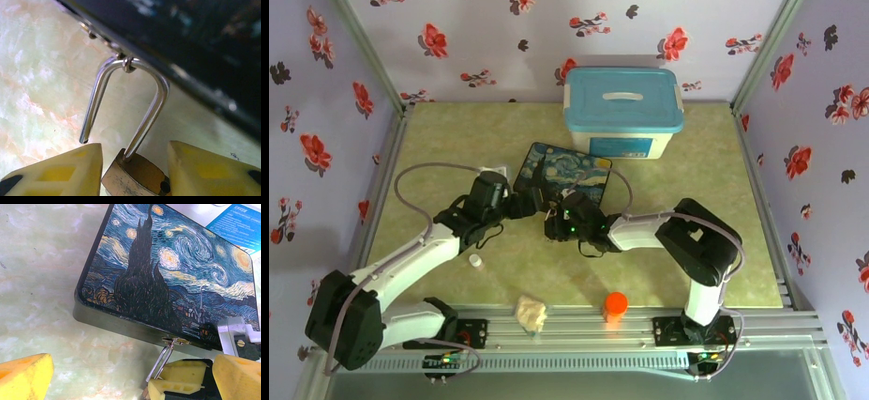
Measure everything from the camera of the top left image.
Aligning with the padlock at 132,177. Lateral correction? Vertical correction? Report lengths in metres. 0.001 to the left, 0.006 down
